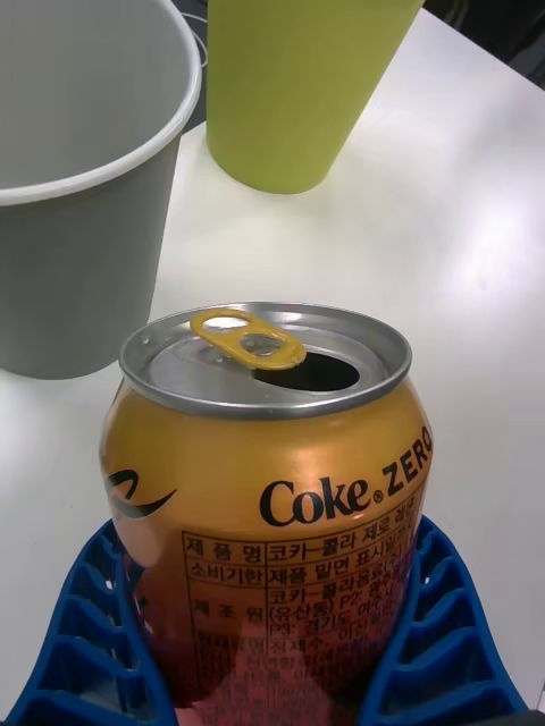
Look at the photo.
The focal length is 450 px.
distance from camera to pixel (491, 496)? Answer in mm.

about 431mm

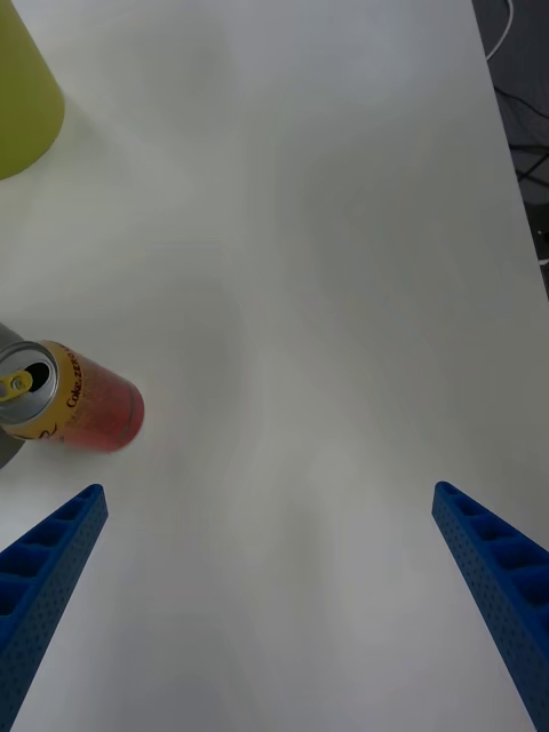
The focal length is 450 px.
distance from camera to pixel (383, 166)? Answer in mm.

about 434mm

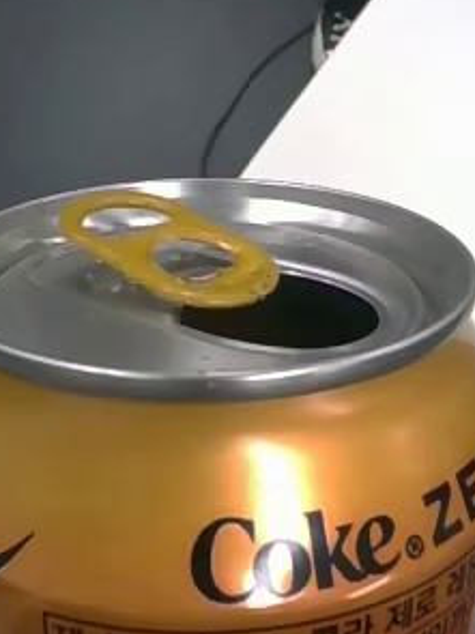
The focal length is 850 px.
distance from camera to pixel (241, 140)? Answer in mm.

about 1472mm

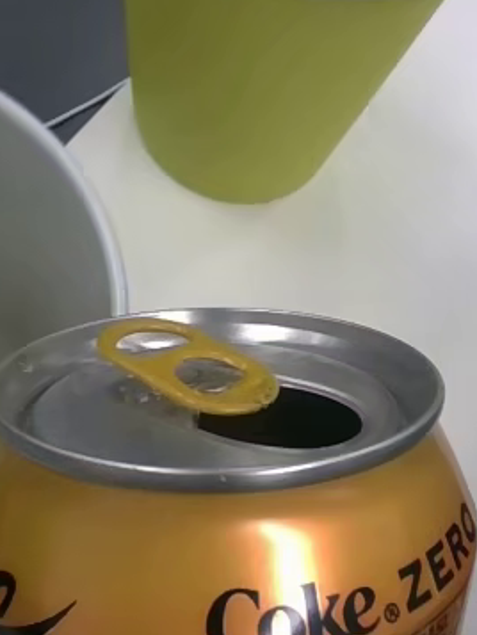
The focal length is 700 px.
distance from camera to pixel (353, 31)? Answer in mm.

about 353mm

